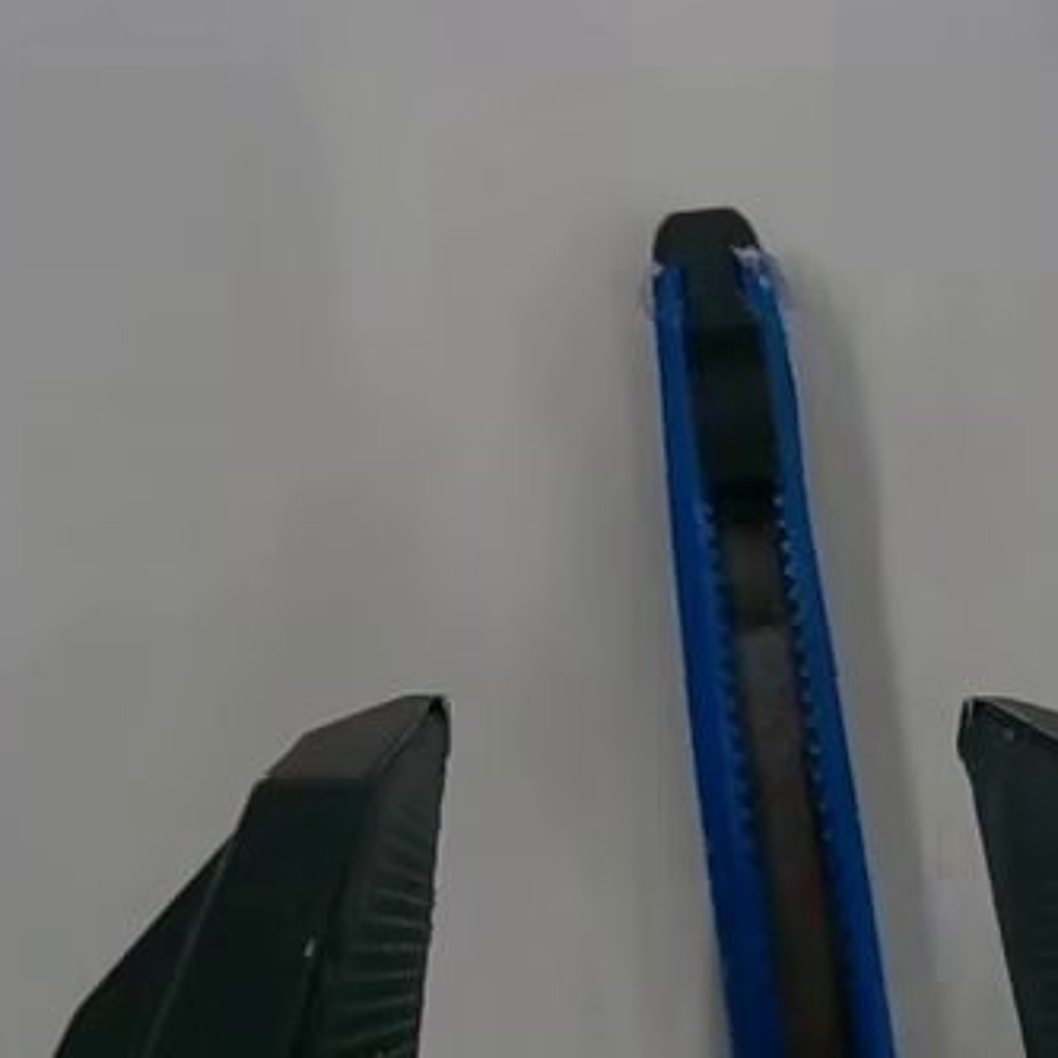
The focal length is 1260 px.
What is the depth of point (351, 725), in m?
0.09
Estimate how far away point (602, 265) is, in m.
0.15
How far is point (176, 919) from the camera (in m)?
0.07
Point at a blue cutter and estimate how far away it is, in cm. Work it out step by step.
Position in the image: (773, 789)
Opposite edges: (697, 789), (849, 769)
Size in pixels = √((849 − 697)² + (789 − 769)²) = 153 px
True size ≈ 1.5 cm
Distance from the camera = focal length × true size ÷ size in pixels = 1260 × 1.5 ÷ 153 = 12.4 cm
